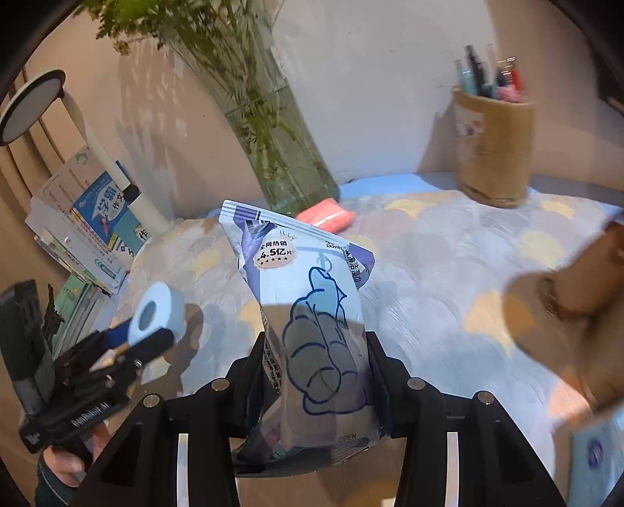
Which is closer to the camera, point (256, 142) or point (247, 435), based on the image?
point (247, 435)

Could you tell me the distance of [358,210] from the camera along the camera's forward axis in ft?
0.823

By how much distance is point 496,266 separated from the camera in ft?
0.497

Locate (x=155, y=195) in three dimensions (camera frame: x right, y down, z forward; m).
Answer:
(-0.343, -0.174, 0.415)

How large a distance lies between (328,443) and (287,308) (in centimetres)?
4.9

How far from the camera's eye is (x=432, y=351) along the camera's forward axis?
13.7cm

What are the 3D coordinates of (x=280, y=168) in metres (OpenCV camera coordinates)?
(-0.039, -0.126, 0.259)

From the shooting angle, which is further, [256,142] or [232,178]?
[232,178]

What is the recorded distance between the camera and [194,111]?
0.260 metres

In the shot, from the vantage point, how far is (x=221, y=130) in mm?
285

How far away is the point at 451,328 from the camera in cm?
14.1

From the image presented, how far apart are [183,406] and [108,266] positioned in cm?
50.2

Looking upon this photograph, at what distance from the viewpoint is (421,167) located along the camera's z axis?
271 millimetres

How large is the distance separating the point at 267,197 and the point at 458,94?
0.251 m

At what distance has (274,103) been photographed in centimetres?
19.7

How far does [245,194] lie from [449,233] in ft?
1.038

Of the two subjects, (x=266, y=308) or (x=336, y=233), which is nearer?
(x=266, y=308)
